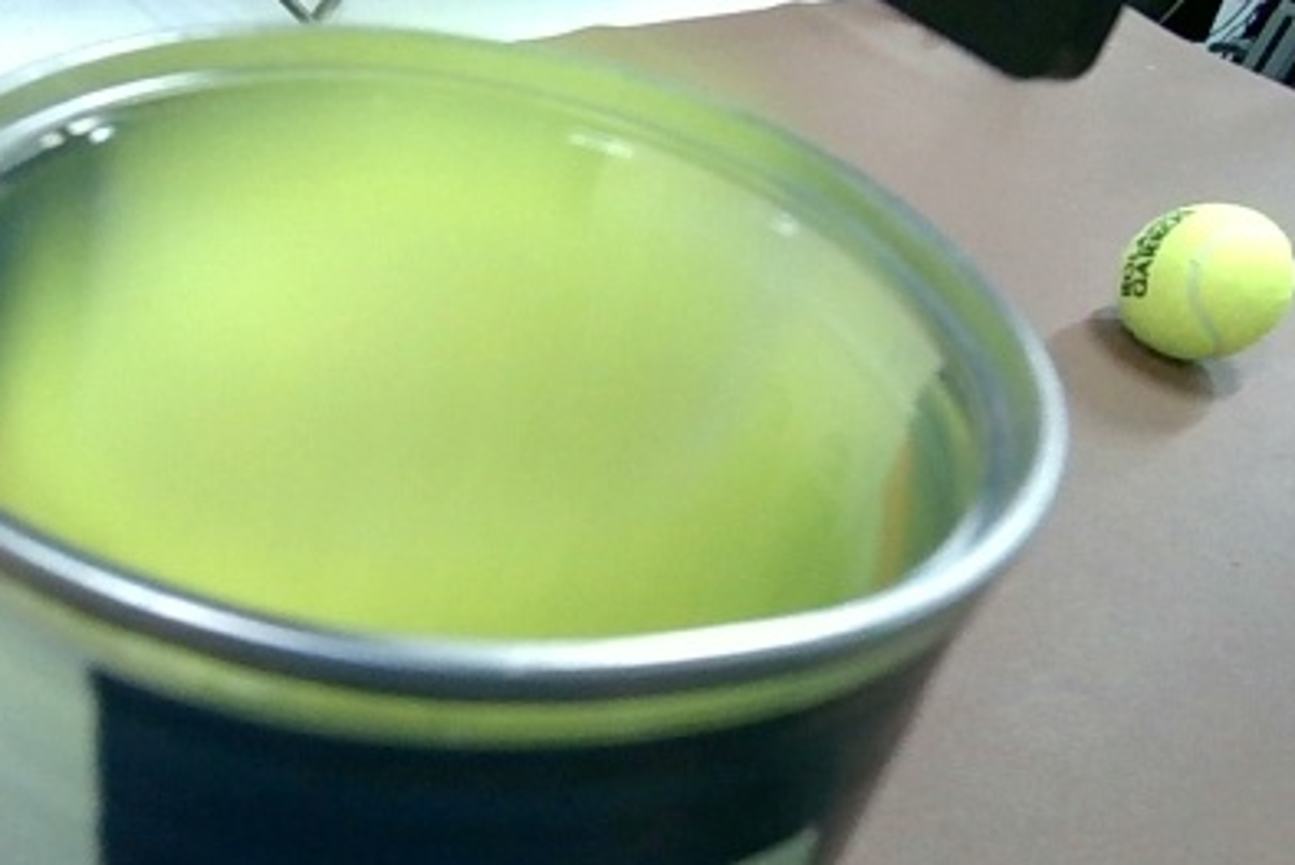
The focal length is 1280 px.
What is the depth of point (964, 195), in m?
0.667
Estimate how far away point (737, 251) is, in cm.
11.1
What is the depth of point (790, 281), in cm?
10.8
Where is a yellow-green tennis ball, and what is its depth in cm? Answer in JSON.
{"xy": [1214, 268], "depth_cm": 53.8}
